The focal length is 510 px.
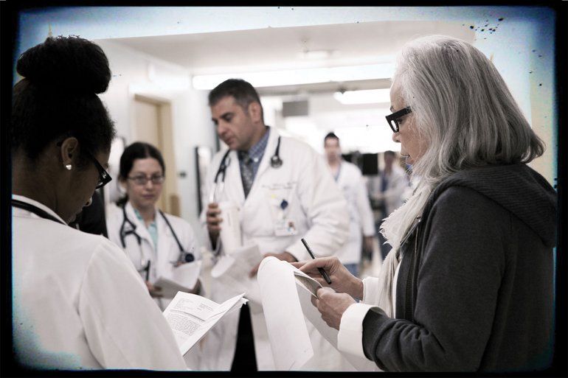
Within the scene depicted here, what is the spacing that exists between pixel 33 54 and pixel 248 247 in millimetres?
1126

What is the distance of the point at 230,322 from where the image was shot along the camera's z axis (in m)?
2.21

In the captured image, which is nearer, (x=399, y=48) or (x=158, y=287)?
(x=399, y=48)

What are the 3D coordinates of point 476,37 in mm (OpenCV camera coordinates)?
(390, -307, 1028)

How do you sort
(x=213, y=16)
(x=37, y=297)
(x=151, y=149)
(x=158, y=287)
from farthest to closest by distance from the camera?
1. (x=151, y=149)
2. (x=158, y=287)
3. (x=213, y=16)
4. (x=37, y=297)

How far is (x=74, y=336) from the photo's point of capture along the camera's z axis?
0.82 m

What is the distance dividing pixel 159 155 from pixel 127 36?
140cm

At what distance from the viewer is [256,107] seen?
74.9 inches

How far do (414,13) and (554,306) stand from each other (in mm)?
637

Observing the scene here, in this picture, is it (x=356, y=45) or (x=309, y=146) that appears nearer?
(x=356, y=45)

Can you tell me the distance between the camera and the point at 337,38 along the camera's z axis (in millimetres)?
1164

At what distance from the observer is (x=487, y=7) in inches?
39.6

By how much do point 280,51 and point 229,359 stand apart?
1446mm

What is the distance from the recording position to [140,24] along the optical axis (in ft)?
3.59

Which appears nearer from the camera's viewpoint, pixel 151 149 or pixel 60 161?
pixel 60 161

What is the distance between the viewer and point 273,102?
3350mm

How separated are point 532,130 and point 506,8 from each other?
26cm

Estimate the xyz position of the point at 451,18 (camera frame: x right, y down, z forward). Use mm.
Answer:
(343, -351, 1040)

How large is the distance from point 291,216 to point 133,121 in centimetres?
172

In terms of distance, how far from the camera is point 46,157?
0.86 m

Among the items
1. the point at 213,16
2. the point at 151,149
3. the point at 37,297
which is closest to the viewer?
the point at 37,297

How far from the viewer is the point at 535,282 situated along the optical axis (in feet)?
2.92

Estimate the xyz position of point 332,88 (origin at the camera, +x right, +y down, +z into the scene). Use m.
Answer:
(0.15, -0.31, 1.55)
